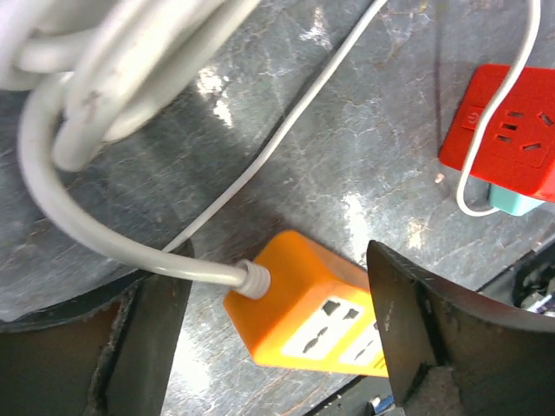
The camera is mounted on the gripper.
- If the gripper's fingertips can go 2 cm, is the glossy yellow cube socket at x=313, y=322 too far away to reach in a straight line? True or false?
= true
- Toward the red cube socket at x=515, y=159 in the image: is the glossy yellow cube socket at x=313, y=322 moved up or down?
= up
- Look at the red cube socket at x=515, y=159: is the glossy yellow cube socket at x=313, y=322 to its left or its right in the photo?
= left
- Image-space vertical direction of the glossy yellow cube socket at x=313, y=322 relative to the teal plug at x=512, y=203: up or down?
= down
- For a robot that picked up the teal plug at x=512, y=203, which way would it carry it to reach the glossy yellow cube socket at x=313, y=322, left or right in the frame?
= left
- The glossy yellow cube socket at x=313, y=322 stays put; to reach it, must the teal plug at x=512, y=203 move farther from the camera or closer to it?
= closer
